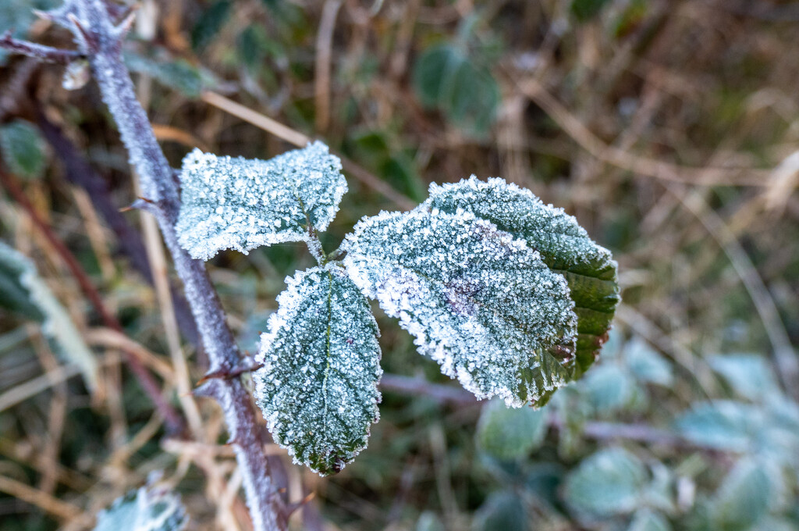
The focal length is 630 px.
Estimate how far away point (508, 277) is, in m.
0.082
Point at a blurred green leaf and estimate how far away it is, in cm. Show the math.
Position in the image: (457, 88)
Endpoints: (422, 54), (492, 123)
Size in pixels = √((492 − 422)² + (123 − 54)²) = 98 px
True size ≈ 3.4 cm
Depth = focal length × true size / size in pixels = 630 × 3.4 / 98 = 21.9 cm
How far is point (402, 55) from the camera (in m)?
0.237
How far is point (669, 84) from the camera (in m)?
0.286
